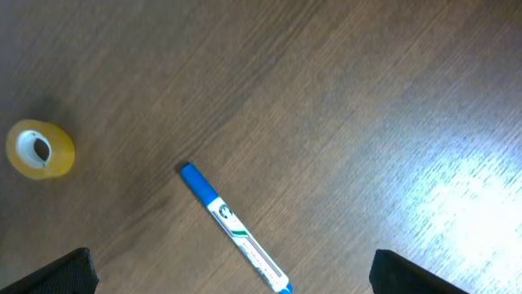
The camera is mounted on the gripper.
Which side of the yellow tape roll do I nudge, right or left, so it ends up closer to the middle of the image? left
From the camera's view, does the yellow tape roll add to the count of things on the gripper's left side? yes
